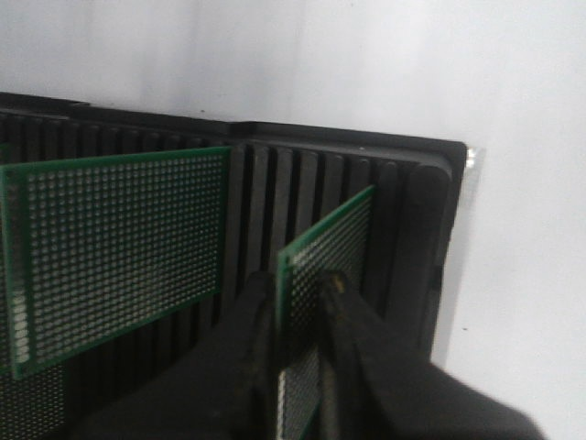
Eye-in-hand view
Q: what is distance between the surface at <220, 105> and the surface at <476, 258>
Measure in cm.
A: ~13.0 centimetres
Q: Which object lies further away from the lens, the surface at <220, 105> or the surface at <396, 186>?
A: the surface at <220, 105>
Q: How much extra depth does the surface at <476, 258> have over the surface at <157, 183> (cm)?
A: ~3.6 centimetres
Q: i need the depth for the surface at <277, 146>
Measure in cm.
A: ~16.9 centimetres
